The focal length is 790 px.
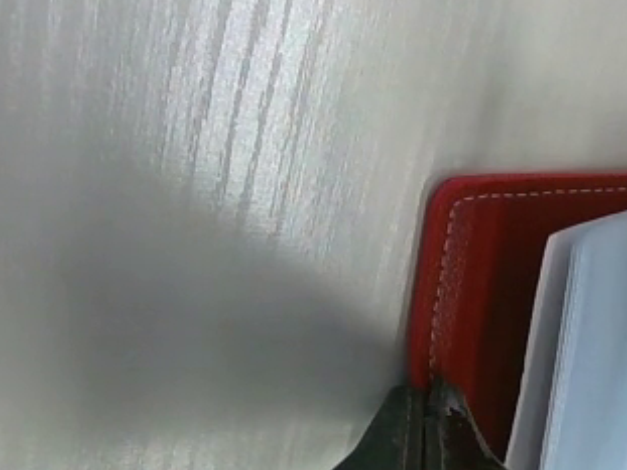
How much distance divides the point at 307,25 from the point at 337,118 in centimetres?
1.4

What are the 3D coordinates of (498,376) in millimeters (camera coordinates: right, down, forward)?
(36, 27, 149)

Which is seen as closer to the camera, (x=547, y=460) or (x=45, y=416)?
(x=45, y=416)

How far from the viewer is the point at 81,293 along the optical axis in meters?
0.109

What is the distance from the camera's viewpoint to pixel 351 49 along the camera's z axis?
11.3 centimetres

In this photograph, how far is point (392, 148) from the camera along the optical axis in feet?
0.401

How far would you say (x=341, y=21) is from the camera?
0.111m

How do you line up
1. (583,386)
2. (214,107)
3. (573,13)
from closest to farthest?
(214,107), (573,13), (583,386)

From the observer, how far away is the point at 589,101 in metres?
0.137

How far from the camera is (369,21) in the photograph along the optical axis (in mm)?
113

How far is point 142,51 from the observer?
101 mm

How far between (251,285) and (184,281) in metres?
0.010

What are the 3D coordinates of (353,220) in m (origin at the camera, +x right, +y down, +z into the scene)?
(0.007, -0.002, 0.124)

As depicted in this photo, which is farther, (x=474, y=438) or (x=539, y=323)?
(x=539, y=323)

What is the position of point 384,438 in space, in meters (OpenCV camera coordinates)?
(0.010, 0.029, 0.111)

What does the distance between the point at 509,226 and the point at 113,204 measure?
6.7cm

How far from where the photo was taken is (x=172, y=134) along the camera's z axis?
0.106 meters

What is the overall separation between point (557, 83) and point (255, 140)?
55 mm

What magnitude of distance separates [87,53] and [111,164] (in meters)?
0.014

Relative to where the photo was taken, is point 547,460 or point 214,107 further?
point 547,460

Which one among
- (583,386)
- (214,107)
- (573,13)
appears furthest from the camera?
(583,386)

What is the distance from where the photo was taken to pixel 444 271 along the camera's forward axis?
133mm

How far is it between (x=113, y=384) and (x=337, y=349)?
3.7cm
